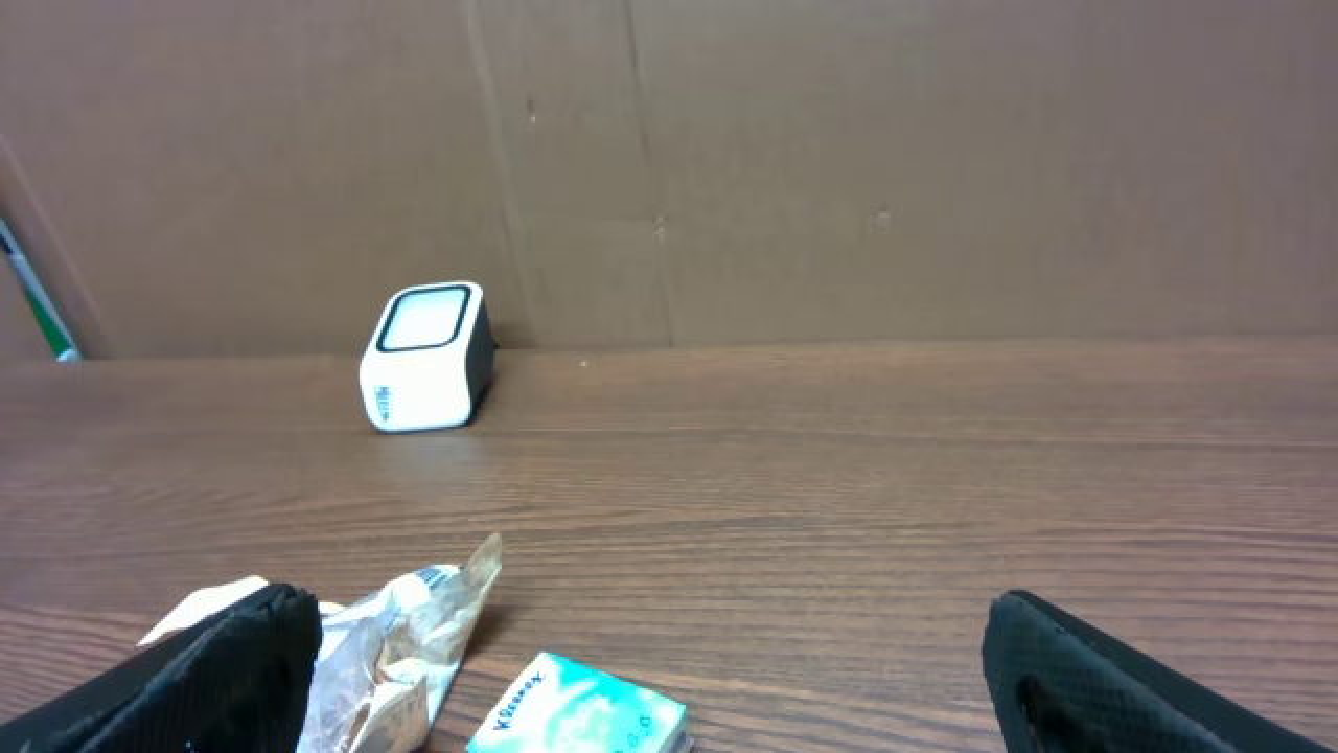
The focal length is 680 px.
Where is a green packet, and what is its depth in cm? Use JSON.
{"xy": [573, 710], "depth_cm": 26.4}
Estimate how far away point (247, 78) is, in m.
0.65
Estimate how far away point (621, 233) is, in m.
0.62
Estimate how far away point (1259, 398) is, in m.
0.45
